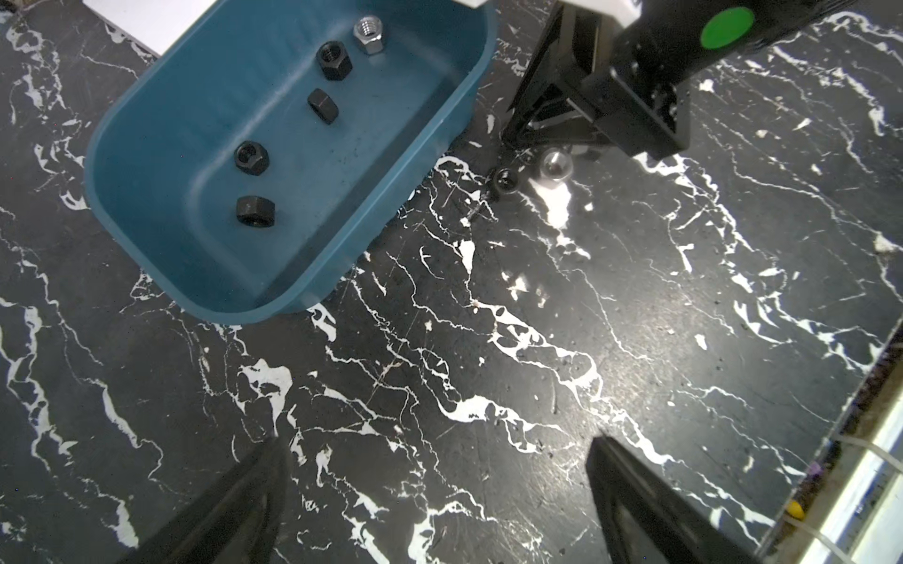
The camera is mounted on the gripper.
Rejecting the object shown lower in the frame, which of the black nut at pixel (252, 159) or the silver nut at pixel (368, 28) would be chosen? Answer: the silver nut
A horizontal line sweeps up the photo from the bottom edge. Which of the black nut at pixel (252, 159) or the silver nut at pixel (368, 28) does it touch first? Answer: the black nut
